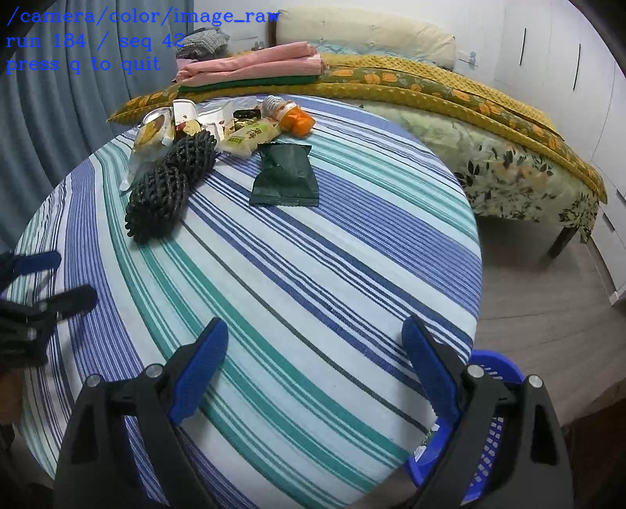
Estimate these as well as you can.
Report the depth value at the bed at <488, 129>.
42.4 centimeters
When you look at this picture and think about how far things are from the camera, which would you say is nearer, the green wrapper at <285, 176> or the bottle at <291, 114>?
The green wrapper
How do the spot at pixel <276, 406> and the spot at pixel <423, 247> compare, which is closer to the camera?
The spot at pixel <276, 406>
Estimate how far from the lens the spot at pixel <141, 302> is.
12.3 centimeters
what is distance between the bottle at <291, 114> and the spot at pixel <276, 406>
28.3 centimeters
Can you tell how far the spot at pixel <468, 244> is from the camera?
15.9 centimeters
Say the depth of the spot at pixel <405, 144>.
26.5 centimeters
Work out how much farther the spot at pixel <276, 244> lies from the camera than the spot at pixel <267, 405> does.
6.1 centimeters
